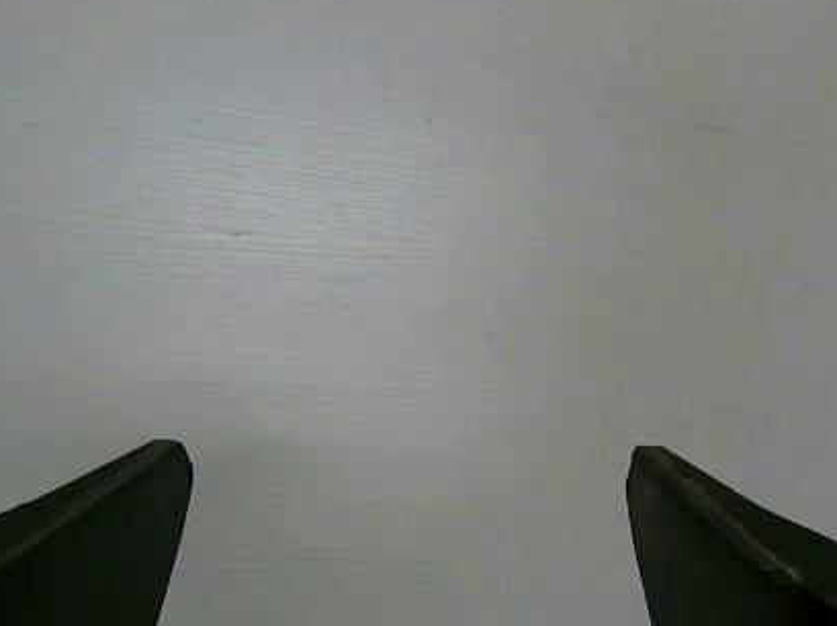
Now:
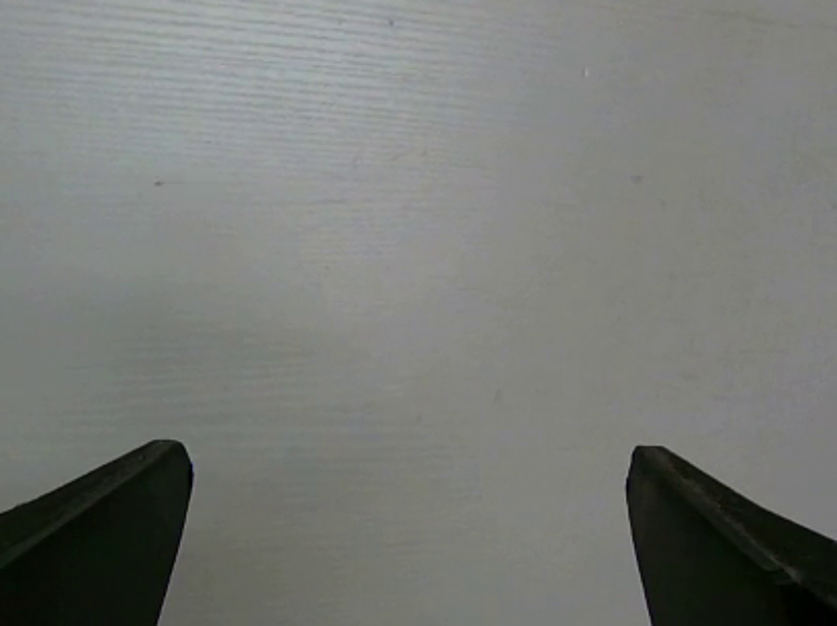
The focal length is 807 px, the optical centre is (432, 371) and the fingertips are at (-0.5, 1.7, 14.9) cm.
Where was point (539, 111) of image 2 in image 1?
[551, 194]
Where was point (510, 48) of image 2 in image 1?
[528, 143]
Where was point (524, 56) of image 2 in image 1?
[539, 150]
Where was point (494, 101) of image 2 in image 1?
[514, 184]
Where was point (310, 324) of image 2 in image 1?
[349, 360]
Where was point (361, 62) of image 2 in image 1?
[404, 148]
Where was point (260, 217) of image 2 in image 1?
[315, 267]
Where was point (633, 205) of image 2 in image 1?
[631, 274]
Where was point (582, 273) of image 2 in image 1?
[588, 329]
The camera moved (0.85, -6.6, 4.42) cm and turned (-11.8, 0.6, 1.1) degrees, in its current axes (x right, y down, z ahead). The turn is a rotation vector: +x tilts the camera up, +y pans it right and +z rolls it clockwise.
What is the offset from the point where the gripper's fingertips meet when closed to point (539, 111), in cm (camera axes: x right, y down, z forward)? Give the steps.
Same point in image 1: (551, 194)
Lens distortion: small
Corrected for the turn = (551, 194) rotated by (11.8, -0.6, -1.1) degrees = (545, 7)
Disparity in y = 7 - 111 = -104 px
Pixels from centre = 7 - 371 = -364 px
Depth = (focal length * move down - pixels from centre * move ahead) / disparity = (807 * (-6.6) - (-364) * 4.42) / (-104) = (-5326.2 - (-1608.88)) / (-104) = -3717.32 / (-104) = 35.7 cm
Right of the camera = (x - centre x) * depth / focal length = (539 - 432) * 35.7 / 807 = 4.7 cm
Down from the camera = (y - centre y) * depth / focal length = (111 - 371) * 35.7 / 807 = -11.5 cm
Offset = (right, down, depth) - fingertips = (4.7, -11.5, 35.7) - (-0.5, 1.7, 14.9) = (5.2, -13.2, 20.8) cm
Between the fingers? no
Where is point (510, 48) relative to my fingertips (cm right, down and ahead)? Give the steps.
Same point in image 1: (528, 143)
Lens distortion: small
Corrected for the turn = (528, 143) rotated by (11.8, -0.6, -1.1) degrees = (521, -52)
Disparity in y = -52 - 48 = -100 px
Pixels from centre = -52 - 371 = -423 px
Depth = (focal length * move down - pixels from centre * move ahead) / disparity = (807 * (-6.6) - (-423) * 4.42) / (-100) = (-5326.2 - (-1869.66)) / (-100) = -3456.54 / (-100) = 34.6 cm
Right of the camera: about 3.4 cm
Down from the camera: about -14.0 cm
Offset = (right, down, depth) - fingertips = (3.4, -14.0, 34.6) - (-0.5, 1.7, 14.9) = (3.9, -15.7, 19.7) cm
Between the fingers? no
